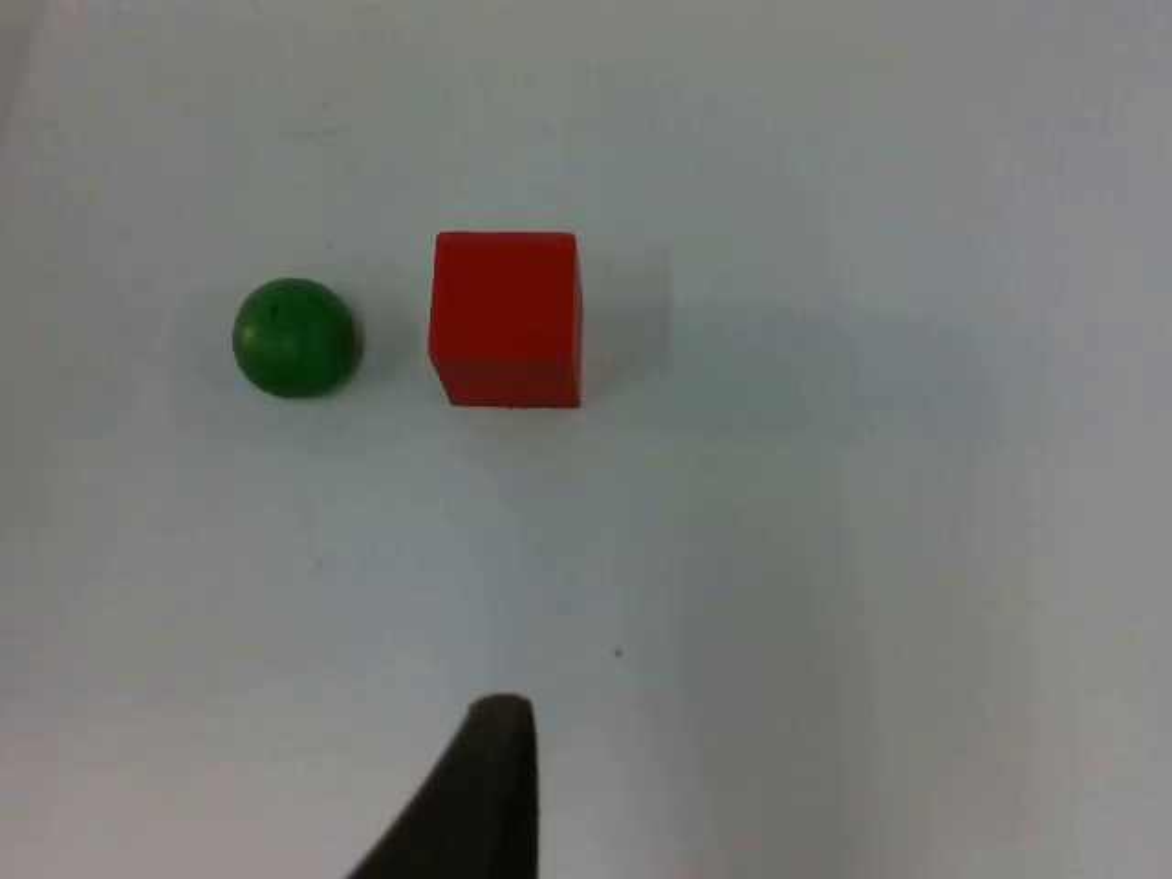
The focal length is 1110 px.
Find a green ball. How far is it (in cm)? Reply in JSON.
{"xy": [295, 337], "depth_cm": 38.8}
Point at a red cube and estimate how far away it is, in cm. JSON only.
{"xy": [508, 317], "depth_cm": 36.8}
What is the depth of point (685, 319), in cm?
42.4
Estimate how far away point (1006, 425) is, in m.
0.40
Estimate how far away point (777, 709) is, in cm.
37.2
